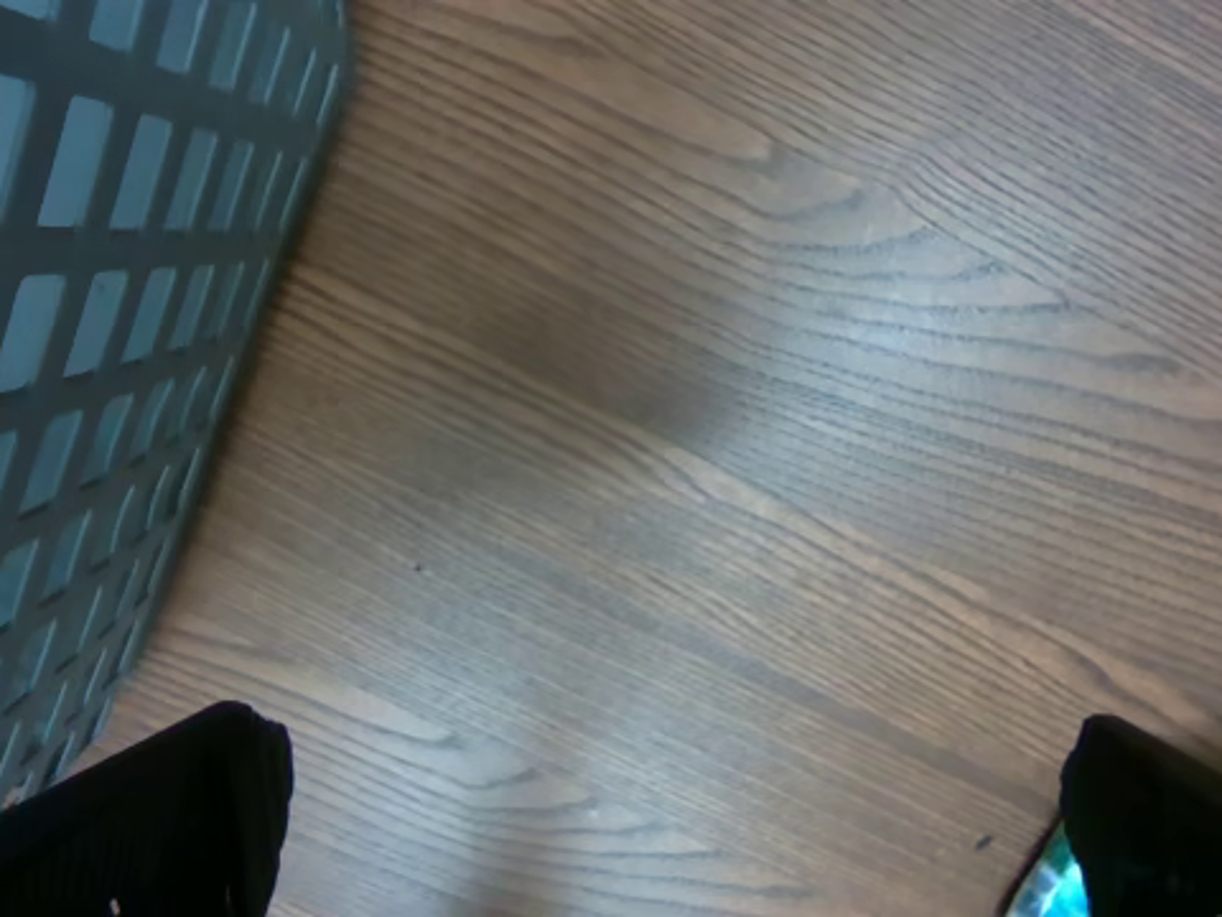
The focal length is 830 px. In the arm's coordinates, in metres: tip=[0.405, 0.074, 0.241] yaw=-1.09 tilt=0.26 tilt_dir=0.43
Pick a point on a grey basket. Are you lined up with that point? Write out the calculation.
Grey basket: at (90, 131)
Spot straight below the gripper: (660, 423)
Offset right in the picture ≈ -0.113 m
Offset up in the picture ≈ 0.082 m
Picture right, in the arm's axes = (cos(yaw), sin(yaw)) = (cos(-1.09), sin(-1.09)) = (0.462, -0.887)
Picture up, in the arm's axes = (-sin(yaw), cos(yaw)) = (0.887, 0.462)
Move = offset right × picture right + offset up × picture up = -0.113 × (0.462, -0.887) + 0.082 × (0.887, 0.462) = (0.021, 0.138) m
Target = tip + move = (0.405, 0.074) + (0.021, 0.138) = (0.426, 0.212) m
Length of the move = √(0.021² + 0.138²) = 0.140 m
Lined up (within 0.02 m)? 0.140 ≥ 0.02, so no
